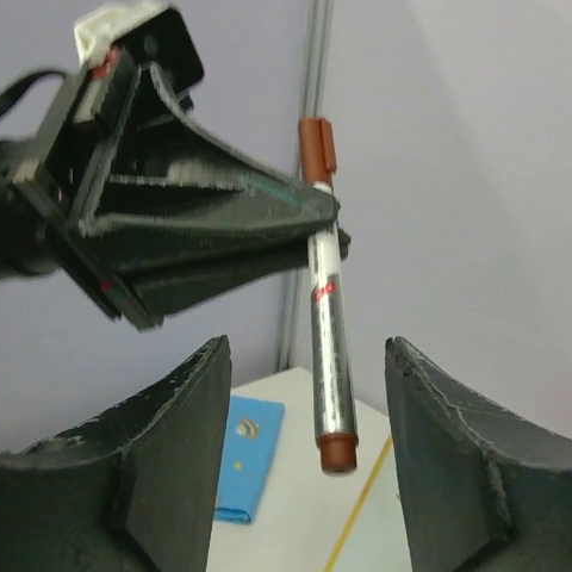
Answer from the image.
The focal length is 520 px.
the marker fingertip range: 0.6 inches
